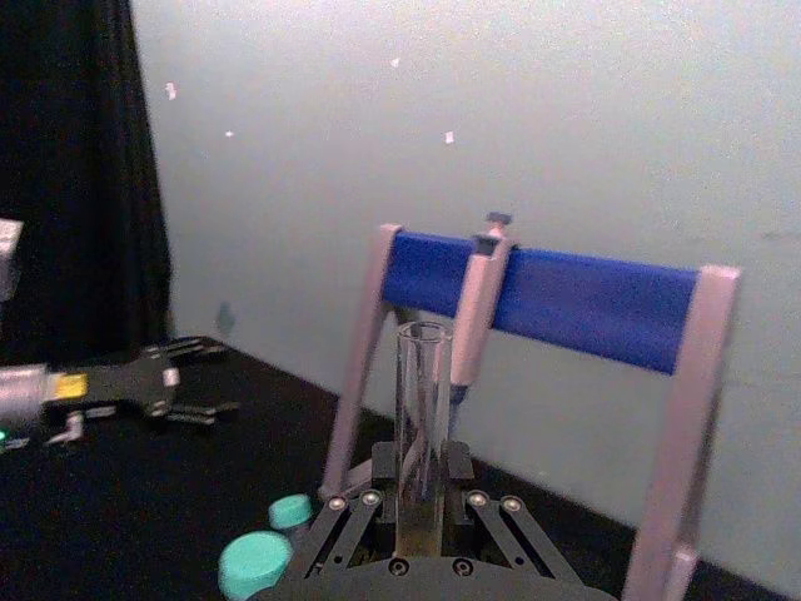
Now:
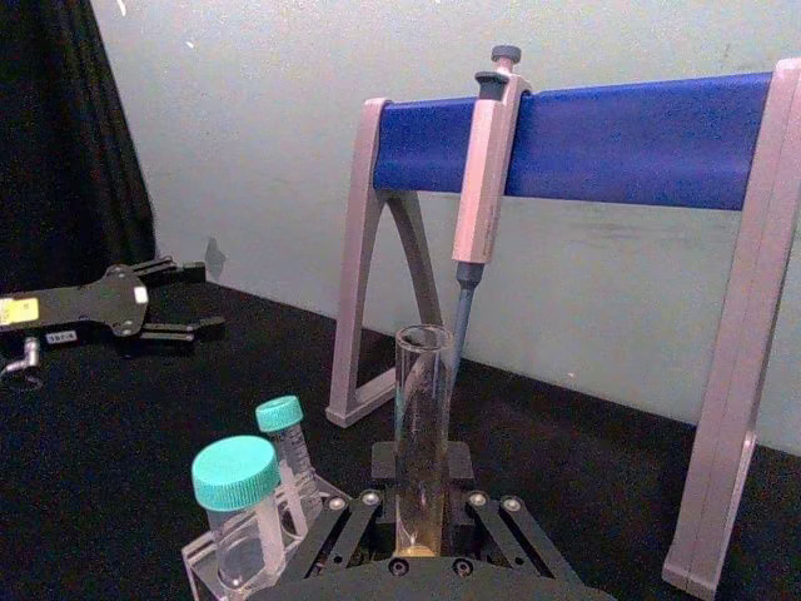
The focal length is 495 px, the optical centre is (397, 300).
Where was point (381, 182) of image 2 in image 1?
[388, 296]
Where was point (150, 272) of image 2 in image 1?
[180, 353]
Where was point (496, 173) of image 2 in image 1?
[485, 314]
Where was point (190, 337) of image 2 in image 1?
[210, 420]
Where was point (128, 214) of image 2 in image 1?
[149, 270]
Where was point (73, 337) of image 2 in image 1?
[109, 412]
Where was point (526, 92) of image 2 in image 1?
[513, 247]
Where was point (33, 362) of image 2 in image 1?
[76, 435]
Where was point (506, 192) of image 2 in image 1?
[492, 326]
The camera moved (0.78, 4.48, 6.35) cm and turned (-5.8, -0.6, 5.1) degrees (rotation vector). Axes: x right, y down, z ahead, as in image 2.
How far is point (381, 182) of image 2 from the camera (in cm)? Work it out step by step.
Match in image 1: (388, 296)
Lens distortion: small
Without the rotation = (388, 296) rotated by (5.8, 0.6, -5.1) degrees = (391, 246)
Shift in y = 246 - 182 = 64 px
Pixels from centre = 246 - 300 = -54 px
Depth = (focal length * move down - pixels from centre * move ahead) / shift = (495 * 4.48 - (-54) * 6.35) / 64 = (2217.6 - (-342.9)) / 64 = 2560.5 / 64 = 40.0 cm
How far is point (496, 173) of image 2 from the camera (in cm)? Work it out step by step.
Match in image 1: (485, 314)
Lens distortion: small
Without the rotation = (485, 314) rotated by (5.8, 0.6, -5.1) degrees = (489, 256)
Shift in y = 256 - 173 = 83 px
Pixels from centre = 256 - 300 = -44 px
Depth = (focal length * move down - pixels from centre * move ahead) / shift = (495 * 4.48 - (-44) * 6.35) / 83 = (2217.6 - (-279.4)) / 83 = 2497 / 83 = 30.1 cm
